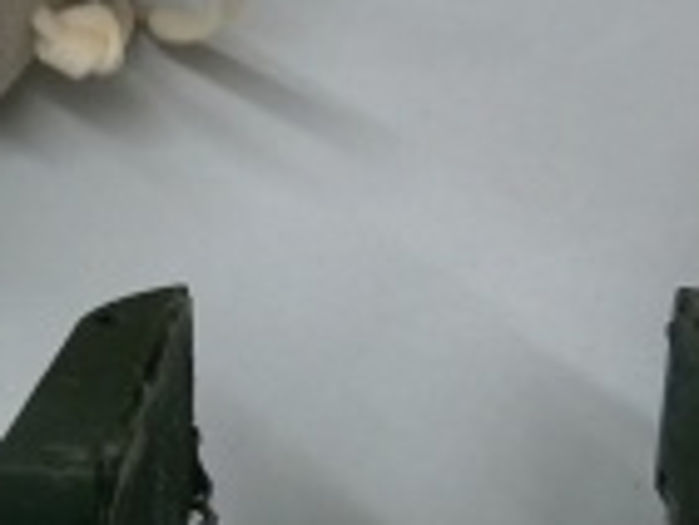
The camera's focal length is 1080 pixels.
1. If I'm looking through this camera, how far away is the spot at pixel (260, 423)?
14.0cm
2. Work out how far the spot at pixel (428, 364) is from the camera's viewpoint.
14.6cm
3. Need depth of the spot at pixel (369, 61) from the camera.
18.4cm
